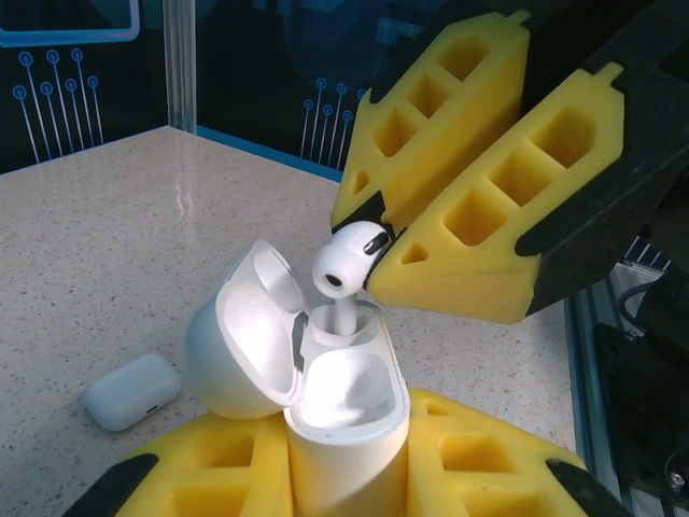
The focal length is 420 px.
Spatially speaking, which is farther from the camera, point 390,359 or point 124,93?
point 124,93

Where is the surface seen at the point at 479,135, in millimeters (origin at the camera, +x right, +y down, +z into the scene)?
(33, -30, 102)

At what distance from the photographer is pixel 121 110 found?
69.3cm

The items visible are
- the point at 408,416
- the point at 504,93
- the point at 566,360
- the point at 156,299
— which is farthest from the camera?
the point at 566,360

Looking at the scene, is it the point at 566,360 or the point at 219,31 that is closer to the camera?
the point at 566,360

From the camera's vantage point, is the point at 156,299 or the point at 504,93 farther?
the point at 156,299

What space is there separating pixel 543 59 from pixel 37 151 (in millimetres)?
698

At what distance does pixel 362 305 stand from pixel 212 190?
53.6 cm

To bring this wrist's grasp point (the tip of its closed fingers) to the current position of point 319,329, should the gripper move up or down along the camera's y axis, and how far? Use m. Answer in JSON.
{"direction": "up", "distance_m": 0.018}

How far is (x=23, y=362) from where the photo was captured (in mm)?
313

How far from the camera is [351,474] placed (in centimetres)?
6.2

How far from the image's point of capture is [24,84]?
543 mm

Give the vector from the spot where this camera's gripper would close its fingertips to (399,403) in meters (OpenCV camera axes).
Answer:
(0.008, -0.010, -0.023)

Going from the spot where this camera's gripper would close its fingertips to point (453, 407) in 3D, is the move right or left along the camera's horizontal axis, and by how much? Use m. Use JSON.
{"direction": "right", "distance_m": 0.019}

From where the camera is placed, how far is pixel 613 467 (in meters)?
0.33

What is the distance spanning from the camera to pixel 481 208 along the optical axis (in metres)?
0.09

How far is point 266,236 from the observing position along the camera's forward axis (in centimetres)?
51.6

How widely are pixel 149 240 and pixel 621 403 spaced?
19.72 inches

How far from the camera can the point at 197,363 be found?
60 millimetres

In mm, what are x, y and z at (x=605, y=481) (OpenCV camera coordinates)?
(198, 170, 315)

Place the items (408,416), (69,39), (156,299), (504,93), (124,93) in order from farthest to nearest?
(124,93) > (69,39) > (156,299) > (504,93) > (408,416)

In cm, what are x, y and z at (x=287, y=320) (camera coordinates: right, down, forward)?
(-1.2, 1.3, 8.6)

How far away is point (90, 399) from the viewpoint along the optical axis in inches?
11.07

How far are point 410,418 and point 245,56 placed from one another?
2.511 feet

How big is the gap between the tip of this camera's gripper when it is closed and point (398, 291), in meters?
0.03

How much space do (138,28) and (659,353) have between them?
0.81m
